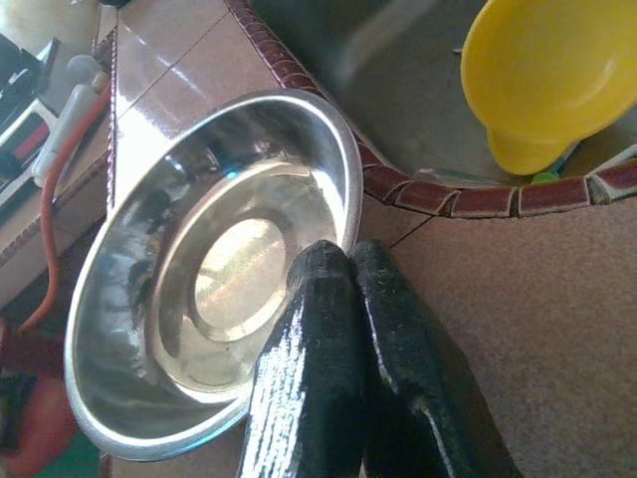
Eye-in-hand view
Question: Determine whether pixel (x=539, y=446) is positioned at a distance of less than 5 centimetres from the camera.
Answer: no

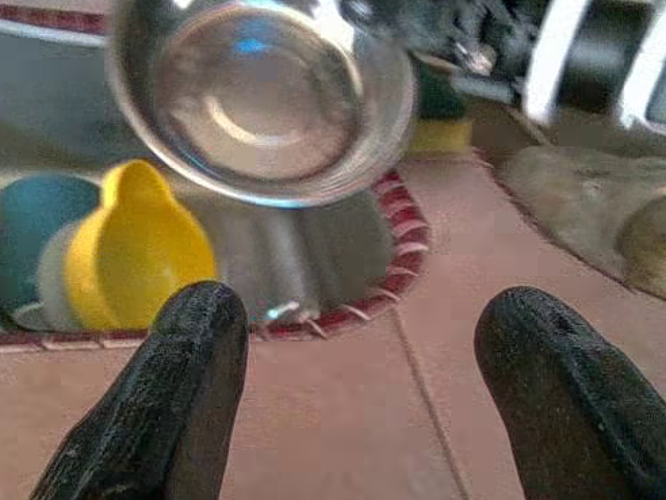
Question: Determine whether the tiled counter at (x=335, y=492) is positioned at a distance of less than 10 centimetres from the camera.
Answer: no

